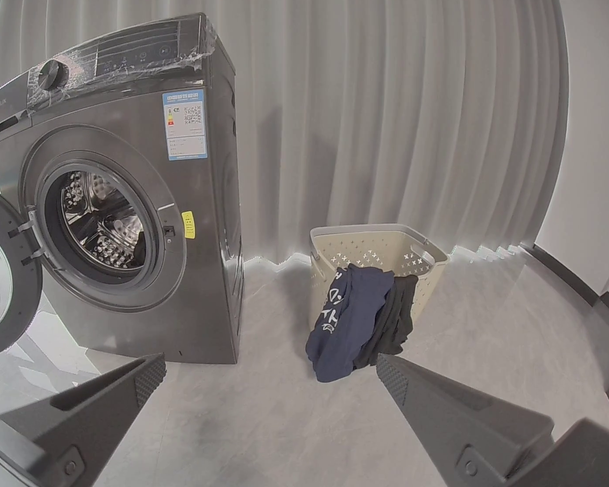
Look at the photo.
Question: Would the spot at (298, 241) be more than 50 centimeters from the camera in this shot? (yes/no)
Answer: yes

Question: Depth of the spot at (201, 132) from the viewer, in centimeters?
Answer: 31

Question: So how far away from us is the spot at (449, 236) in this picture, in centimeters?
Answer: 127

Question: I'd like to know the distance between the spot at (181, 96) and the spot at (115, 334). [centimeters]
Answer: 65

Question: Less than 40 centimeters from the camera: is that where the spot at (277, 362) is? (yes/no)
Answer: no

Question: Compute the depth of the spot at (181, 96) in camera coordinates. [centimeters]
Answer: 27

